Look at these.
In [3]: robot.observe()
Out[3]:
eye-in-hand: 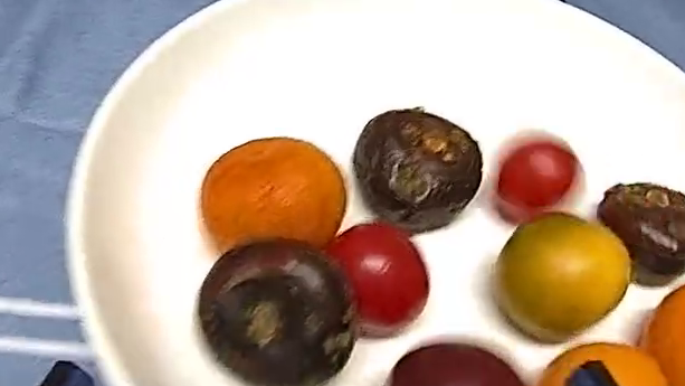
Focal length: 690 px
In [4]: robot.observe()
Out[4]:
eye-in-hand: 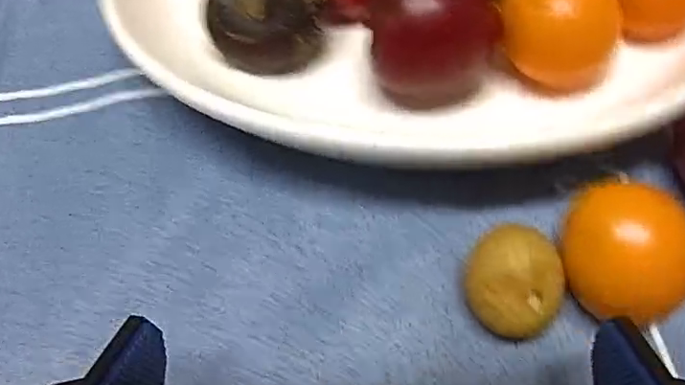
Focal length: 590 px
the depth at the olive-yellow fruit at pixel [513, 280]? 0.131 m
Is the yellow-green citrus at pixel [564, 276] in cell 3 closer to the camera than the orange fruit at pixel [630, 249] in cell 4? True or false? False
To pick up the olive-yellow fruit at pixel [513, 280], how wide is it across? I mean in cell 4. 0.024 m
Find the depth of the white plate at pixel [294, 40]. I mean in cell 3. 0.272 m
